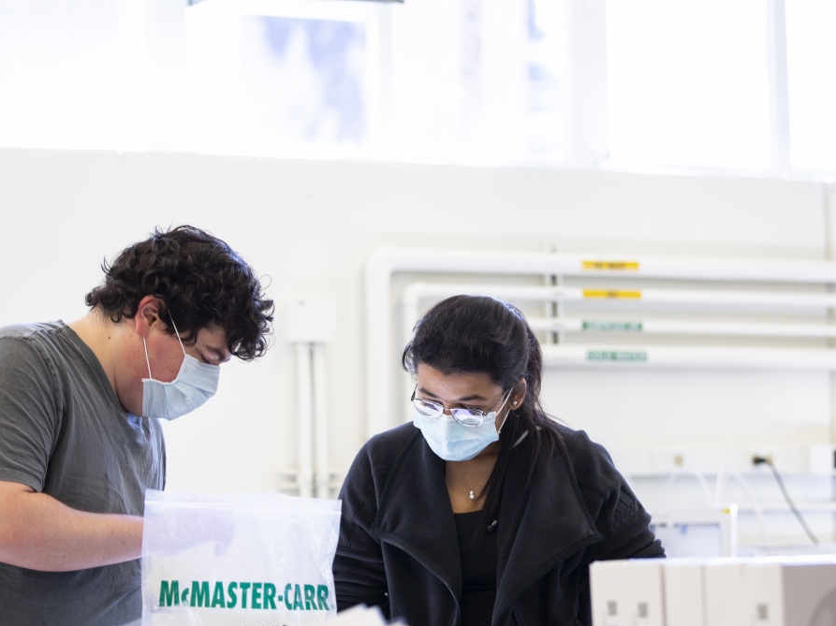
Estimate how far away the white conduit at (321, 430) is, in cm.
659.7
